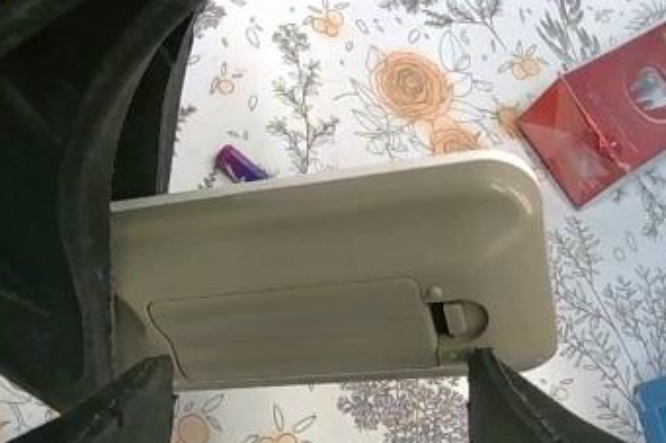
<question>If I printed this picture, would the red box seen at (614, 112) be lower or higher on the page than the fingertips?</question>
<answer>higher</answer>
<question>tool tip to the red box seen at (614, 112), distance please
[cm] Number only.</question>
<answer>25.8</answer>
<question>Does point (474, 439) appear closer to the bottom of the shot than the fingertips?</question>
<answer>yes</answer>
